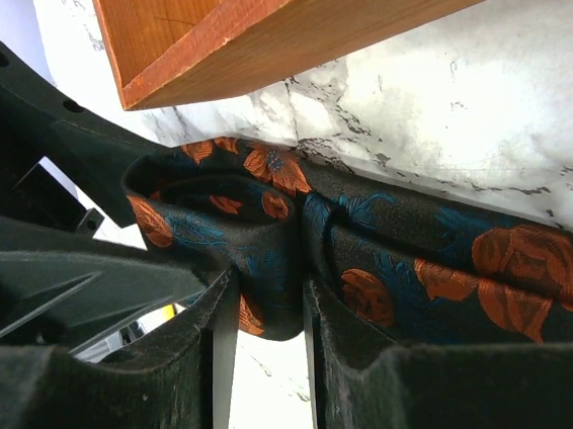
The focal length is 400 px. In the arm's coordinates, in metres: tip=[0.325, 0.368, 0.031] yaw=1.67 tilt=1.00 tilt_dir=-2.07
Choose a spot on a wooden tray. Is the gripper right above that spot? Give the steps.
Wooden tray: pixel (189, 40)
Going straight down, the gripper lands at: (309, 264)
Error right in the image: about 0.021 m (as if seen from straight overhead; perspective puts the point's pixel left of the landing spot)
Error up in the image: about 0.078 m
Image right, in the arm's axes = (cos(yaw), sin(yaw)) = (cos(1.67), sin(1.67)) = (-0.099, 0.995)
Image up, in the arm's axes = (-sin(yaw), cos(yaw)) = (-0.995, -0.099)
Move = error right * image right + error up * image up = 0.021 * (-0.099, 0.995) + 0.078 * (-0.995, -0.099) = (-0.080, 0.013) m
New position = tip + move = (0.325, 0.368) + (-0.080, 0.013) = (0.245, 0.381) m
Length of the move = sqrt((-0.080)^2 + 0.013^2) = 0.081 m
Lined up (within 0.02 m)? 0.081 >= 0.02, so no
